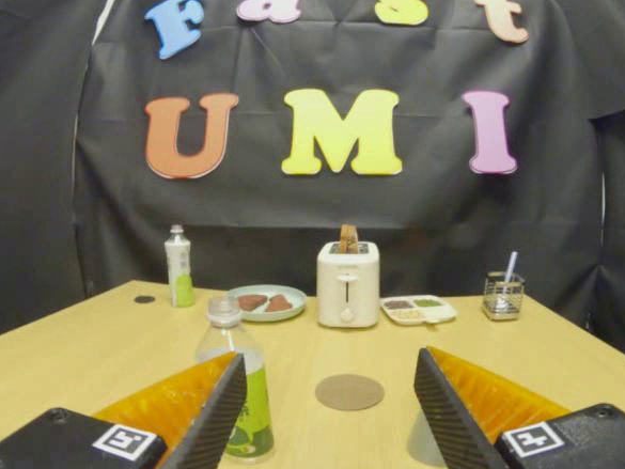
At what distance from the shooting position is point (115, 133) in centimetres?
91.2

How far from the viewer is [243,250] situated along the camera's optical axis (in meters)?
0.94

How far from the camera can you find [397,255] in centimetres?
92.7

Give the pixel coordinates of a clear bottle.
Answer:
(253, 413)

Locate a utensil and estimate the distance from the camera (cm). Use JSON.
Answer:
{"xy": [512, 267], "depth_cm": 69.7}

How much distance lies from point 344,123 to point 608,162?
0.91 meters

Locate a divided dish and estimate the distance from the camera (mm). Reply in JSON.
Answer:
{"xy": [418, 310], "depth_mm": 711}

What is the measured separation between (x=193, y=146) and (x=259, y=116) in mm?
217

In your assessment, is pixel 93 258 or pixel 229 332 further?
pixel 93 258

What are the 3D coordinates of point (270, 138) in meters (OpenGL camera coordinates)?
(-0.121, 0.310, -0.937)

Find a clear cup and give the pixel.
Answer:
[427,442]

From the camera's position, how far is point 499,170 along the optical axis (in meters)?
0.90

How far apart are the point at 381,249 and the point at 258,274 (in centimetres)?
35.1

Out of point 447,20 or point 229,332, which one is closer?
point 229,332

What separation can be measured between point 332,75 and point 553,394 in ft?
3.38

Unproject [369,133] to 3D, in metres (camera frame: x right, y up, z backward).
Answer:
(0.157, 0.327, -0.922)

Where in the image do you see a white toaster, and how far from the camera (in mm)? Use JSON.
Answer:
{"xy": [347, 283], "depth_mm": 629}

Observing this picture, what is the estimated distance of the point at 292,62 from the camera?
3.044 feet

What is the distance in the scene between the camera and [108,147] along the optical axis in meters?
0.91

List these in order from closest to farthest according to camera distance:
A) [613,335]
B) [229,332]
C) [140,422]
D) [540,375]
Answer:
[140,422], [229,332], [540,375], [613,335]

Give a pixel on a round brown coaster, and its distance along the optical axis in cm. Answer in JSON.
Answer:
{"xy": [349, 392], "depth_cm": 40.1}

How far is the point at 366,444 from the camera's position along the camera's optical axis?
29.1cm

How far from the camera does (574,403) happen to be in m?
0.28
